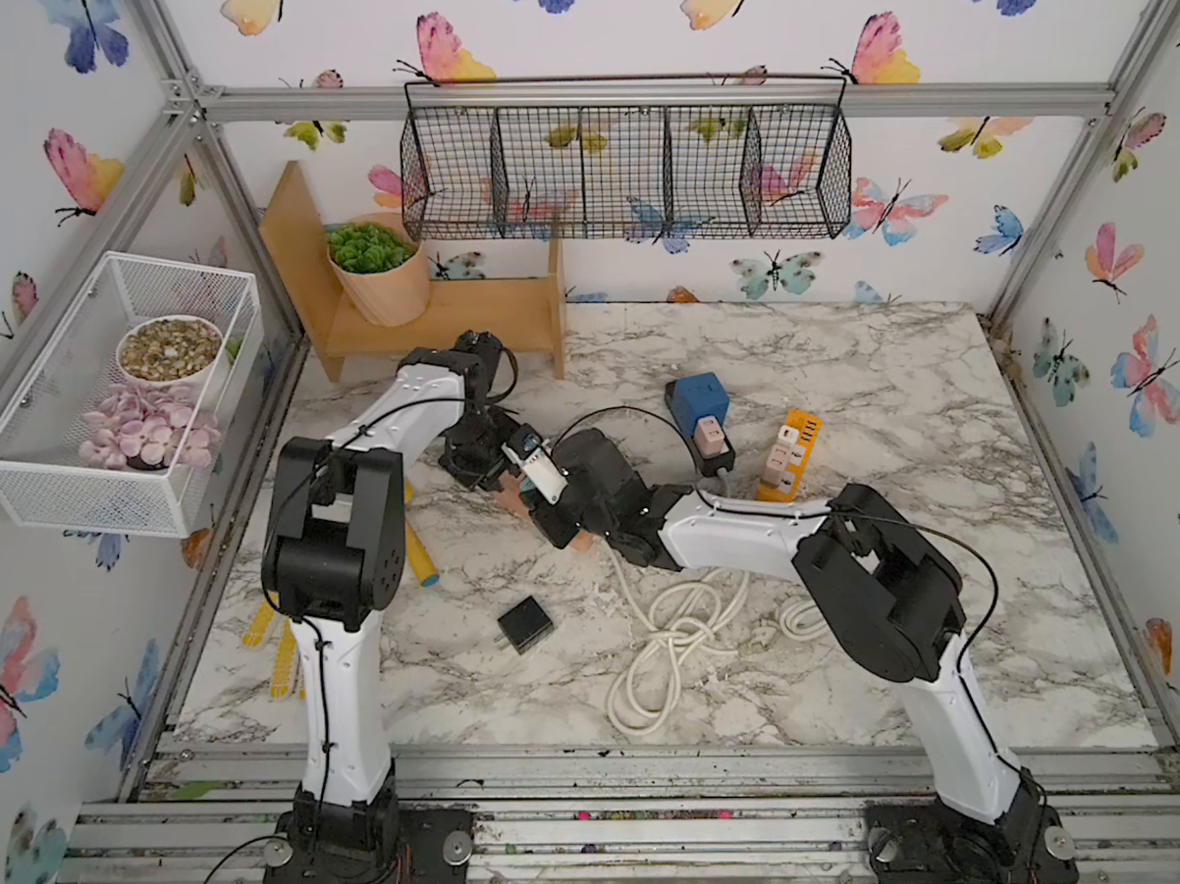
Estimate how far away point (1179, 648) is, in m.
0.884
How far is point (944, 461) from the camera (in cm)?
105.4
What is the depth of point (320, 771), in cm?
62.9
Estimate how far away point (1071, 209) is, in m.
1.065
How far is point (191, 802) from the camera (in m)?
0.810
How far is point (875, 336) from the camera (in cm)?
120.6
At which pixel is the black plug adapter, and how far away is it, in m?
(523, 623), 0.884 m
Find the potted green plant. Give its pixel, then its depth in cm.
(379, 262), 103.1 cm
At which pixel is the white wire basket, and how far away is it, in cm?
(143, 421), 63.2 cm
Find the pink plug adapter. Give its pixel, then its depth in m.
(710, 440), 0.990 m
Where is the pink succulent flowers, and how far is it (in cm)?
(133, 425), 63.1 cm
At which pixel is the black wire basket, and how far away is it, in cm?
(772, 156), 100.1 cm
